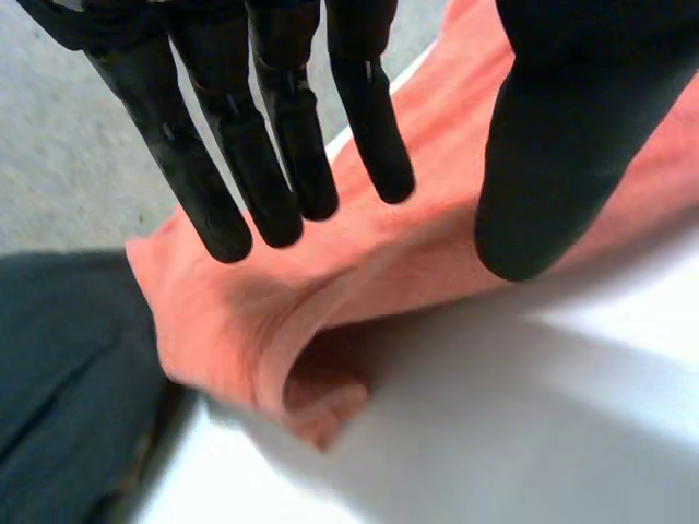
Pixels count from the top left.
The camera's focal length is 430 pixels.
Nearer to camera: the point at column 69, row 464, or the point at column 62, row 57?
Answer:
Of the point at column 62, row 57 and the point at column 69, row 464, the one nearer the lens is the point at column 69, row 464.
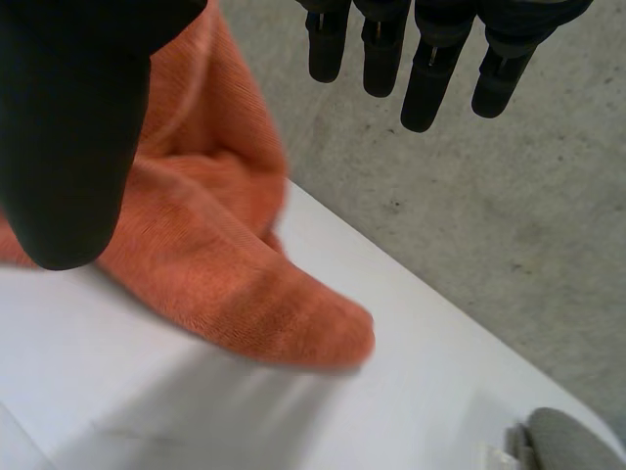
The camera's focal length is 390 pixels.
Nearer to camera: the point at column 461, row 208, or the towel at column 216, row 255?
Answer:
Of the towel at column 216, row 255 and the point at column 461, row 208, the one nearer the lens is the towel at column 216, row 255.
